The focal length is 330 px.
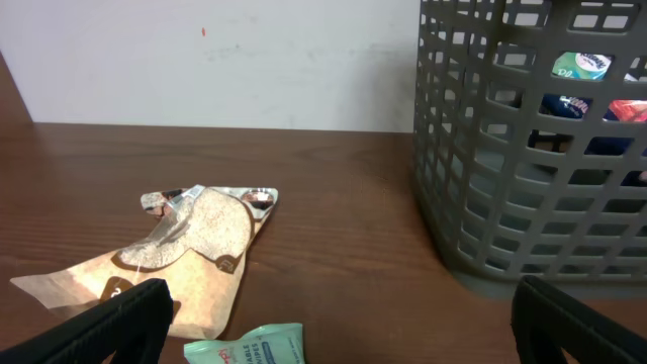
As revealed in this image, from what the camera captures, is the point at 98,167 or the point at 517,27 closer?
the point at 517,27

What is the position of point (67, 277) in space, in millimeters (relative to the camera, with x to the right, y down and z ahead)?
(-220, 80, 276)

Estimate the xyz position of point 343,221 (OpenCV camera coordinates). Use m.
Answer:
(0.020, 0.046, 0.391)

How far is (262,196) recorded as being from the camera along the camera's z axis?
0.392 meters

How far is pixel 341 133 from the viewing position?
60.4cm

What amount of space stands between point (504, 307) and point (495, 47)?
0.547 feet

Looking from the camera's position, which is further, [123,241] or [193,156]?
[193,156]

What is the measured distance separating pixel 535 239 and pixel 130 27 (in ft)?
2.050

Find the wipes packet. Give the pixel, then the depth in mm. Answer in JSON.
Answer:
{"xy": [248, 347], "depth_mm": 222}

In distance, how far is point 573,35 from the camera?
16.2cm

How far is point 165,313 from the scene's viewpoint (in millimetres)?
96

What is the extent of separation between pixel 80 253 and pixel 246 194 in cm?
17.9

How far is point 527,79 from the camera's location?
18.2 centimetres

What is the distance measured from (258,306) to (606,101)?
11.19 inches

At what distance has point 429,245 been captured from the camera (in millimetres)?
360

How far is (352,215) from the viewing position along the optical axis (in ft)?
1.321

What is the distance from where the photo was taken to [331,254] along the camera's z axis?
0.346 meters

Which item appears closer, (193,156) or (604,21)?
(604,21)
